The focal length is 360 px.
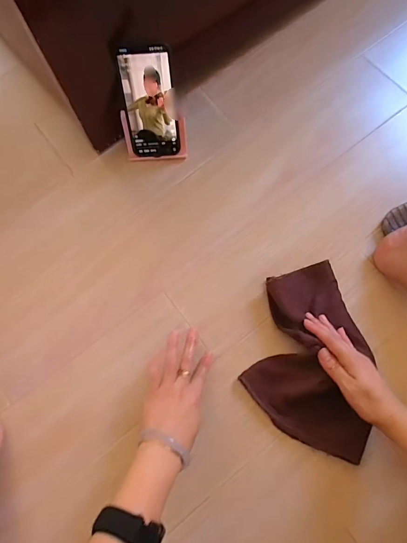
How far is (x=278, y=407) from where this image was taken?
479 mm

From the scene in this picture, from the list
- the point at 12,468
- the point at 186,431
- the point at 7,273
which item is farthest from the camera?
the point at 7,273

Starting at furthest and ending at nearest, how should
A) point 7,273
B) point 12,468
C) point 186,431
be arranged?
point 7,273 > point 12,468 > point 186,431

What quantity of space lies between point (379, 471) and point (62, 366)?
45.1cm

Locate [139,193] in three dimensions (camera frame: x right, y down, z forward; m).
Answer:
(-0.105, -0.128, 0.599)

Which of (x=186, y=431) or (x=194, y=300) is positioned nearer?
(x=186, y=431)

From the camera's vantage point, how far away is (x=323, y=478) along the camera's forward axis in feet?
1.549

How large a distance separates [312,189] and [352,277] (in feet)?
0.515

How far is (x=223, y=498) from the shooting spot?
0.488 meters

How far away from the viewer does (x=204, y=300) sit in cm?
54.6

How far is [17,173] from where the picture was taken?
2.011 ft

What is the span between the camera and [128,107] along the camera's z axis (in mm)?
545

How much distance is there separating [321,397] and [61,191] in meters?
0.503

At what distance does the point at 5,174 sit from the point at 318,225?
527 millimetres

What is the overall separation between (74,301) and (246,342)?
26.4 centimetres

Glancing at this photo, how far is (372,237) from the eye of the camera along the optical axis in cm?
56.6

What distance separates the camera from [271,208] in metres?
0.581

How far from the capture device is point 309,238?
22.53 inches

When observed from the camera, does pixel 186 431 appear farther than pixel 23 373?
No

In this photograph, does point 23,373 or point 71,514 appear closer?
point 71,514

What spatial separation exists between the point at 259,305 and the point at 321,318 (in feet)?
0.296

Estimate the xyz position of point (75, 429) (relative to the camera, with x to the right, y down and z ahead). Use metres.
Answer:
(-0.176, 0.218, 0.500)

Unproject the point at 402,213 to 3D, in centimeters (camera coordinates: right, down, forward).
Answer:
(30.3, -8.8, 55.3)
